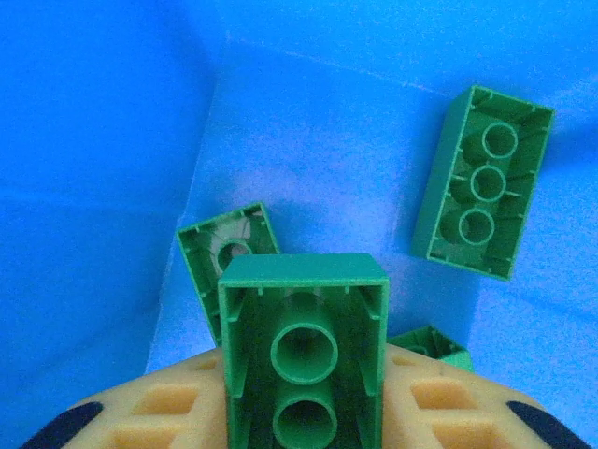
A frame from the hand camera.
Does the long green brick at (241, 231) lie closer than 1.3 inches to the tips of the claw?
Nope.
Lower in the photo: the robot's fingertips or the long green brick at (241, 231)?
The robot's fingertips.
